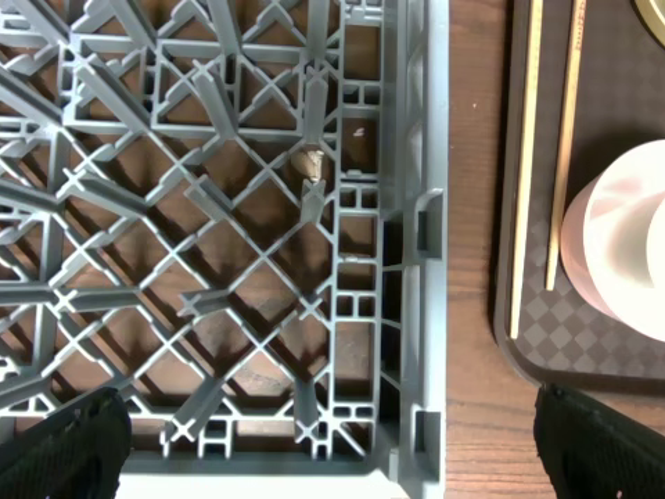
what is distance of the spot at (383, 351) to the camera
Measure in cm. 28.5 centimeters
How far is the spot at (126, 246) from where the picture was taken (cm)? 28.2 centimeters
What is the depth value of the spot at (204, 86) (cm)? 21.4 centimeters
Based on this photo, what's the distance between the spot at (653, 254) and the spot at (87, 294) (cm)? 27.1 centimeters
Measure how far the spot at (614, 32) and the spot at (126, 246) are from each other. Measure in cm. 36.4 centimeters
